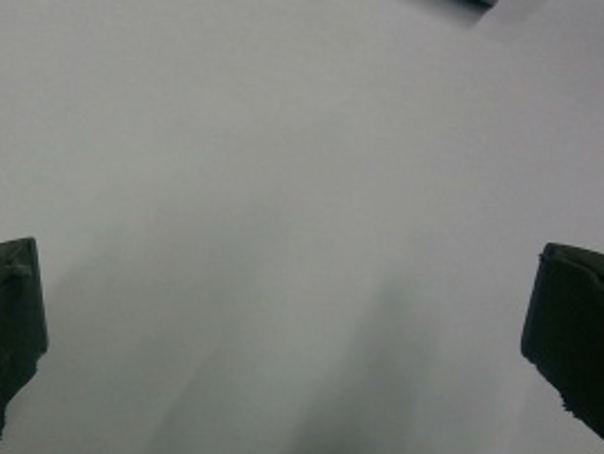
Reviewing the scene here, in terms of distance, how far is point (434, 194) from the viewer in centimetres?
18.1

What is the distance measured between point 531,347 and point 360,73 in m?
0.144

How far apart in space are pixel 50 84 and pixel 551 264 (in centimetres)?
18.3

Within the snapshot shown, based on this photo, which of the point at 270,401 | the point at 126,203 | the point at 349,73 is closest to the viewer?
the point at 270,401

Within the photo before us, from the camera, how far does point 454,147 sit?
194mm

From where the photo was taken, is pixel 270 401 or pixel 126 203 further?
pixel 126 203

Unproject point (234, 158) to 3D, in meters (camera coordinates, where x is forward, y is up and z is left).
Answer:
(0.178, 0.025, 0.025)

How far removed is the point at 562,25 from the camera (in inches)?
9.44

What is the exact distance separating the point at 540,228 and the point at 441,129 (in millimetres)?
51

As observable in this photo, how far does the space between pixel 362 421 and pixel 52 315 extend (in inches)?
3.78

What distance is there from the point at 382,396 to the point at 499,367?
37 mm

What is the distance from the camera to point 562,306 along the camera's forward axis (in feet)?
0.283

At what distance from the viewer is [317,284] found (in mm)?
156

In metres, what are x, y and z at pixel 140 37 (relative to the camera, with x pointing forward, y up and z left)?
(0.204, 0.082, 0.069)

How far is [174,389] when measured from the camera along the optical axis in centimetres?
13.3

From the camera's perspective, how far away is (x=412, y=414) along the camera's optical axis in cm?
14.0

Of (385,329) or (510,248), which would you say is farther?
(510,248)

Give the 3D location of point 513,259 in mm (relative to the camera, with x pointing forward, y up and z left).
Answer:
(171, -11, -69)

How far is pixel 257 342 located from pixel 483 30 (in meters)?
0.177

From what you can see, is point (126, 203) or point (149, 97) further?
point (149, 97)

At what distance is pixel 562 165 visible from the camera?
0.642 feet

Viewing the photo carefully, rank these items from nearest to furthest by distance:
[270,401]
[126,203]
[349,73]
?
1. [270,401]
2. [126,203]
3. [349,73]

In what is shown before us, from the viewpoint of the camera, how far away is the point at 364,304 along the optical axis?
0.155 metres
